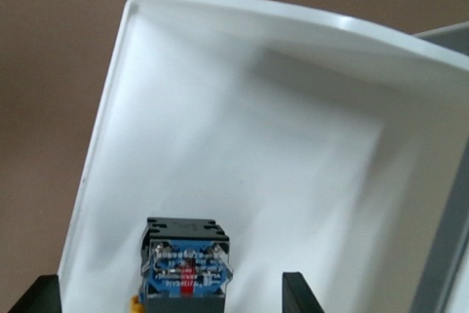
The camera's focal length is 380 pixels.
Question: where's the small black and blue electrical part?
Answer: in the white bin

Question: distance gripper fingertips→the button near (185, 282)? No need to be exact.
Answer: 1 centimeter

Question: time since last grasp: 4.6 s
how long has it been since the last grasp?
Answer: 4.6 seconds

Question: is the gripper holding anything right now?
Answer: no, its fingers are open and not gripping anything.

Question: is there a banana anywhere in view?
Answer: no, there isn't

